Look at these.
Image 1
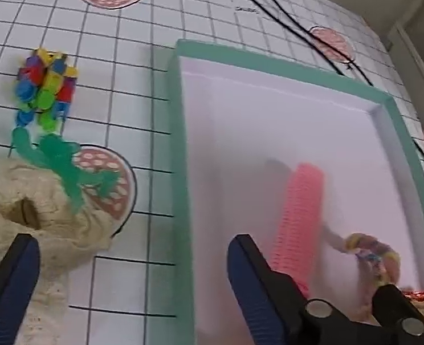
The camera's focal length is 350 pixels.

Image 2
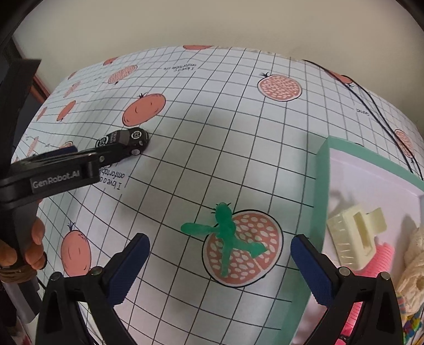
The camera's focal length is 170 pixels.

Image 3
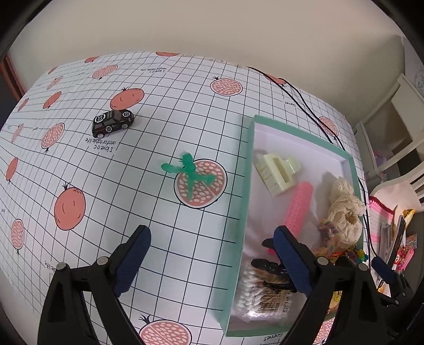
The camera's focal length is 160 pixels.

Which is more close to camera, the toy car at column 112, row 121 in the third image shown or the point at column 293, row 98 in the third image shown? The toy car at column 112, row 121 in the third image shown.
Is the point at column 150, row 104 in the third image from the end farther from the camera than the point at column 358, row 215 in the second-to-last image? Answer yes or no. Yes.
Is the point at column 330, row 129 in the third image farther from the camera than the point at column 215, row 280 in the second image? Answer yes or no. Yes.
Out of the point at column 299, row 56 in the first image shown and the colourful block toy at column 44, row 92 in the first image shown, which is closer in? The colourful block toy at column 44, row 92 in the first image shown.
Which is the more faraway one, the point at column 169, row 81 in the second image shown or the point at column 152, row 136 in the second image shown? The point at column 169, row 81 in the second image shown.
